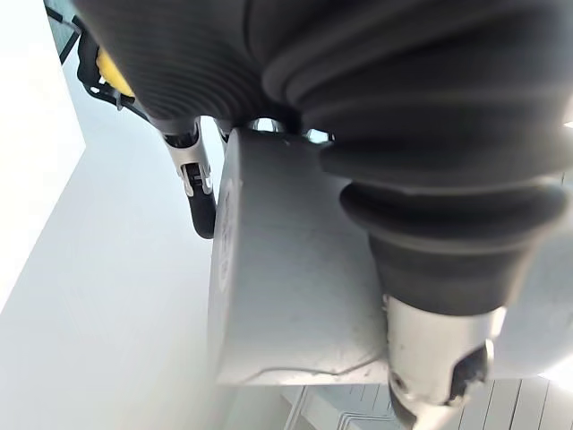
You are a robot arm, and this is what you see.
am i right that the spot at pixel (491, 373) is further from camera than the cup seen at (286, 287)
Yes
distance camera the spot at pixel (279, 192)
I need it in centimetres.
Depth: 7.7 cm.
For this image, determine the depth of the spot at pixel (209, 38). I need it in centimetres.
Depth: 6.1 cm.
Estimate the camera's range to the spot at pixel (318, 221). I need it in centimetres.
Approximately 7.6 cm.
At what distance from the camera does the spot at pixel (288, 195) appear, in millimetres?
Its depth is about 77 mm.
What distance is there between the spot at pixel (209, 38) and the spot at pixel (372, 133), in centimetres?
Roughly 4.2 cm.
